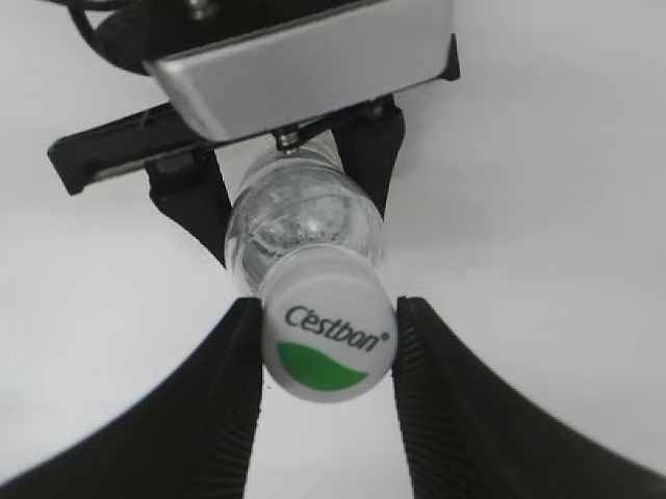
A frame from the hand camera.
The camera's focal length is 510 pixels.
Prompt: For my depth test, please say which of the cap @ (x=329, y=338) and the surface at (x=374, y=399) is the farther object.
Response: the surface at (x=374, y=399)

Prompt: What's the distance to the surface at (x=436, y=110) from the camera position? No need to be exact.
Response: approx. 28 centimetres

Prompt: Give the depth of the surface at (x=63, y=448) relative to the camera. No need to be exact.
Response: approx. 30 centimetres

